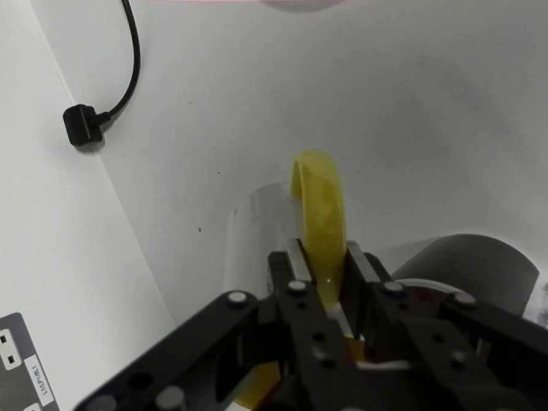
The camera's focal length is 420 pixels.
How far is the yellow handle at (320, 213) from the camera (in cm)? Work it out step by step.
Physical size: about 6.2 cm
Endpoints: (307, 151), (338, 296)
Apparent size = sqrt((338 - 307)^2 + (296 - 151)^2) = 148 px
Distance from the camera = focal length * physical size / apparent size = 420 * 6.2 / 148 = 17.6 cm
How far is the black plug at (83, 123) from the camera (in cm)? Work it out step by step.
Physical size: about 5.8 cm
Endpoints: (66, 128), (109, 117)
Apparent size = sqrt((109 - 66)^2 + (128 - 117)^2) = 44 px
Distance from the camera = focal length * physical size / apparent size = 420 * 5.8 / 44 = 55.4 cm
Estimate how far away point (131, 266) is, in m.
0.545
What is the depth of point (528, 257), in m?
0.268
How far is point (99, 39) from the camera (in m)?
0.514
